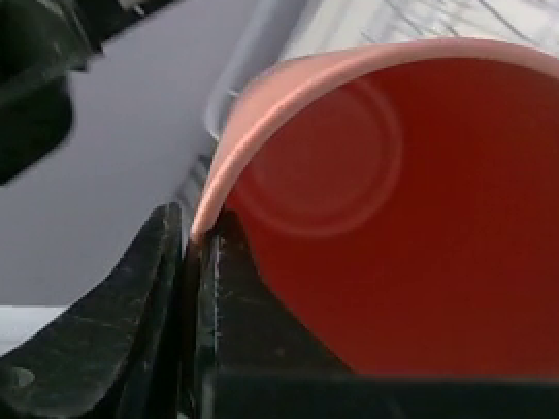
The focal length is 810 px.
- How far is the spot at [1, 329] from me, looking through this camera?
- 0.538 m.
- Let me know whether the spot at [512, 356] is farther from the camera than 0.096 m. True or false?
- True.
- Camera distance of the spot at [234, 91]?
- 0.847 m.
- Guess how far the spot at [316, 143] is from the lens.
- 0.212 m.
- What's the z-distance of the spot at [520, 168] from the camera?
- 0.177 m.
